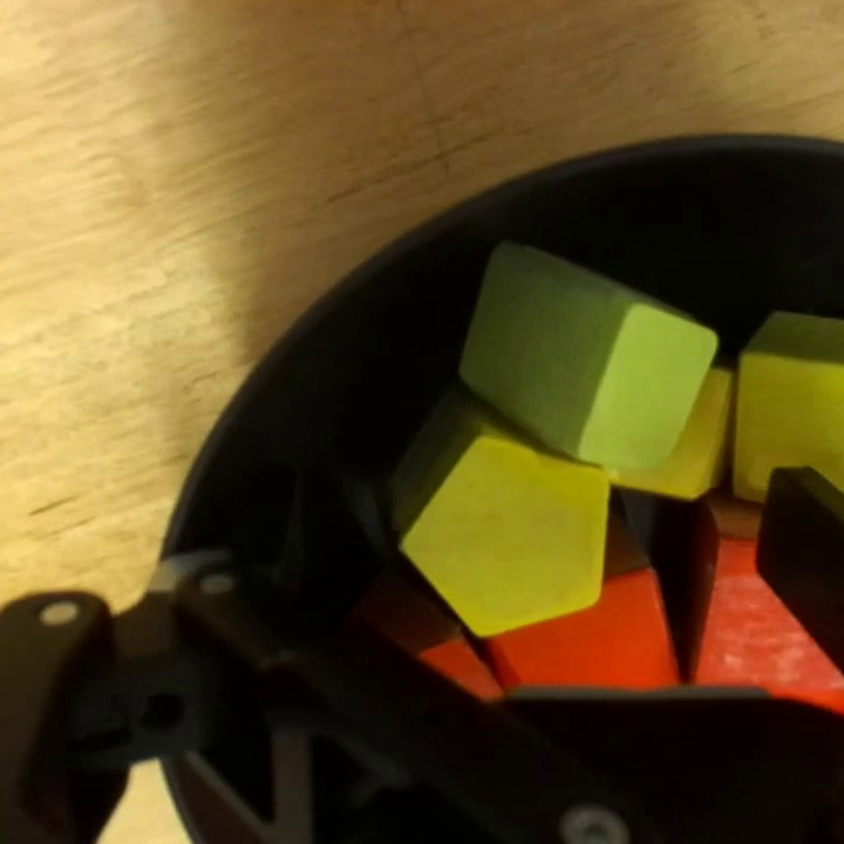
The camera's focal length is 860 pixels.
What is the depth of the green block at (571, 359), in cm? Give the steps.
Real span ≈ 4.2 cm
Edge pixels: (472, 318), (689, 409)
Span in the image = sqrt((689 - 472)^2 + (409 - 318)^2) = 235 px
Depth = focal length * real span / span in the image = 860 * 4.2 / 235 = 15.4 cm
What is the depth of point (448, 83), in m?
0.17
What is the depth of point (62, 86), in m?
0.17
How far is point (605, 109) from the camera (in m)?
0.17
